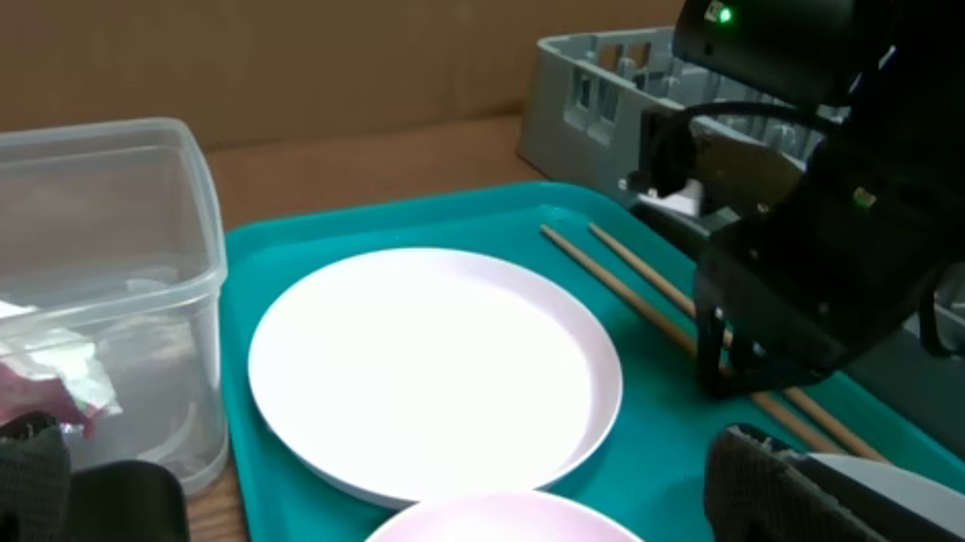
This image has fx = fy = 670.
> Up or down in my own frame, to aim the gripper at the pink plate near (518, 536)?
Move the gripper down.
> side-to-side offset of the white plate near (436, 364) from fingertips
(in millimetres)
Roughly 25 millimetres right.
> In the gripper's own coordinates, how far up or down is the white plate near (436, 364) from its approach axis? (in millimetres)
It's 158 millimetres down.
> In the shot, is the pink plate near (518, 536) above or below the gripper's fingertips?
The pink plate near (518, 536) appears below the gripper's fingertips in the shot.
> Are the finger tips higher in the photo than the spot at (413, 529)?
Yes.
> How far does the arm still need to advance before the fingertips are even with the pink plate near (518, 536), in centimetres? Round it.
It's 9 centimetres.
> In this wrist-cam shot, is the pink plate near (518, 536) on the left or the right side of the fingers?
It's right for the pink plate near (518, 536).
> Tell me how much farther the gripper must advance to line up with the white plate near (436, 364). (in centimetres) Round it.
Roughly 22 centimetres.
